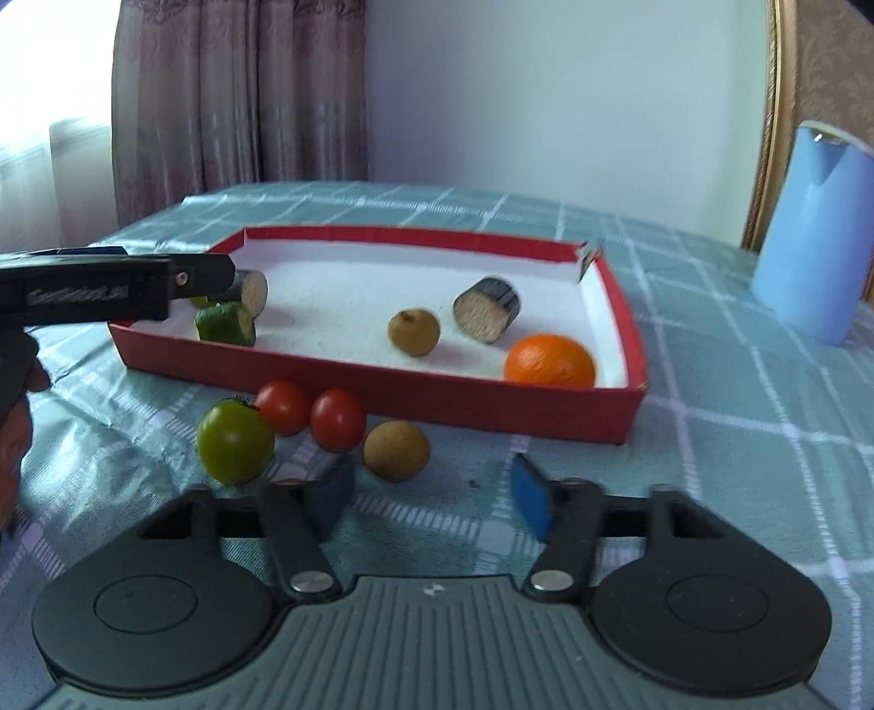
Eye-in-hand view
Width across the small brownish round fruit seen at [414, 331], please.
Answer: ~30 millimetres
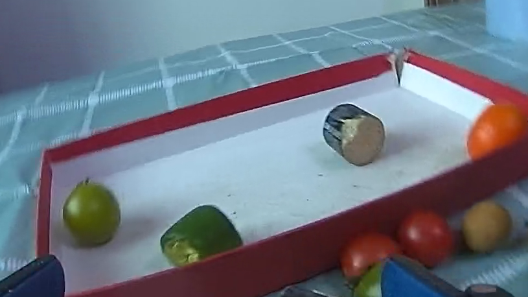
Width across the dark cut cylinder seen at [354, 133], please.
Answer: ~43 millimetres
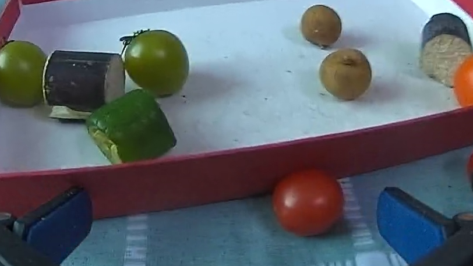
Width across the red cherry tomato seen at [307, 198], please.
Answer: ~27 millimetres
